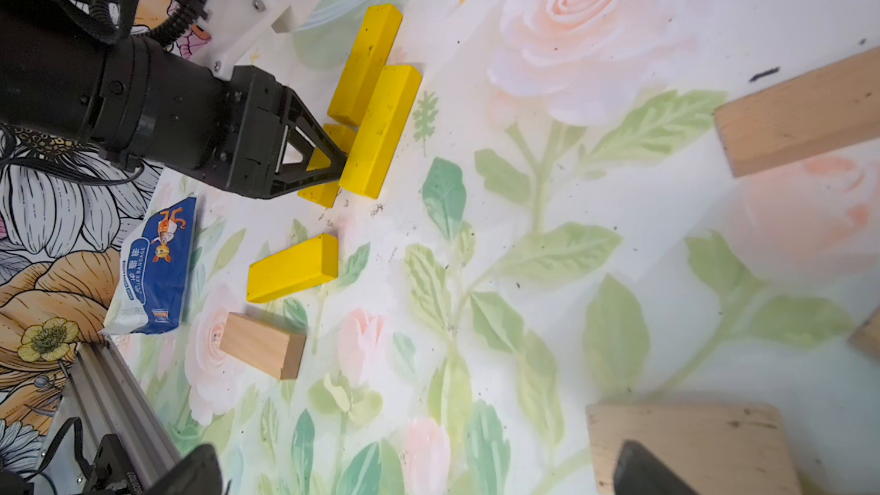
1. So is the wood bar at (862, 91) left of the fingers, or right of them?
Hmm, right.
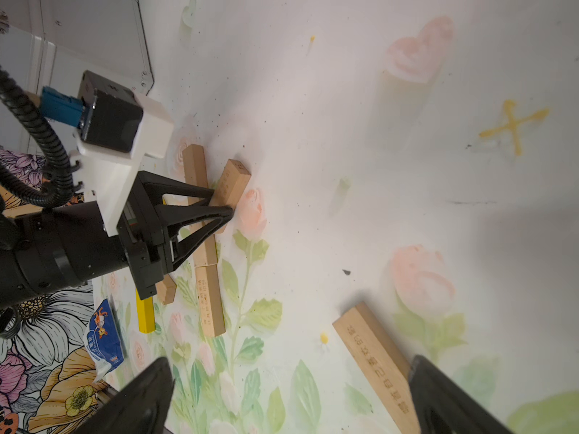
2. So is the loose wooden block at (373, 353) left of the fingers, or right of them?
Hmm, right.
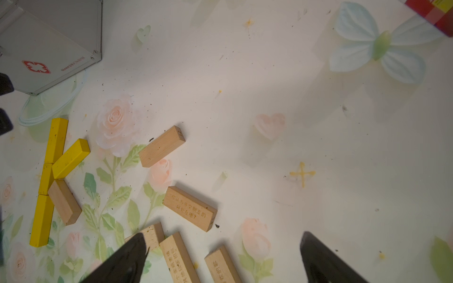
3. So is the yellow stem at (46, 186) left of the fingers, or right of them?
Hmm, left.
